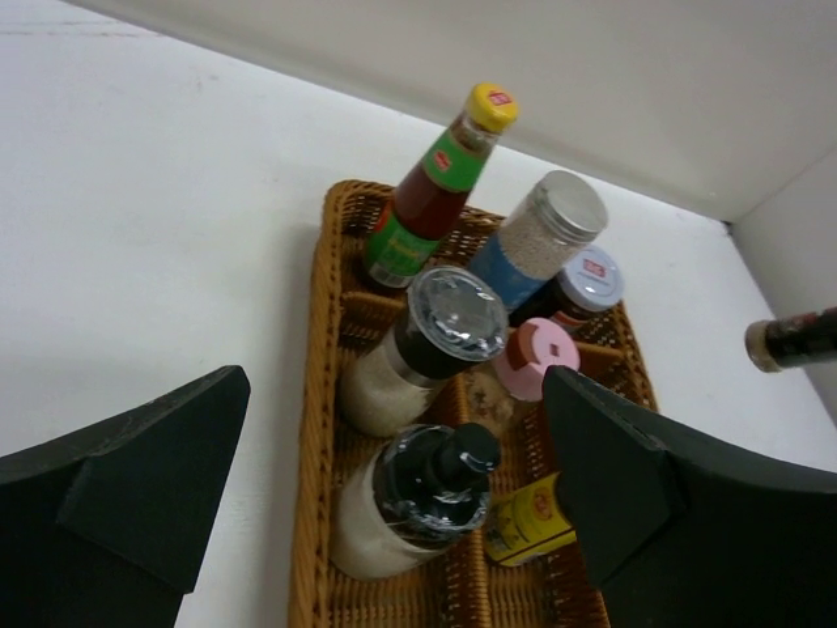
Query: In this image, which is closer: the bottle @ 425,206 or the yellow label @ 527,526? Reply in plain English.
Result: The yellow label sits closer.
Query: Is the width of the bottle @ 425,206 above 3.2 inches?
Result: No
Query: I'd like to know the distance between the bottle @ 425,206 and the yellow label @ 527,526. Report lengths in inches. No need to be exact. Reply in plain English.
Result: About 9 inches, straight-line.
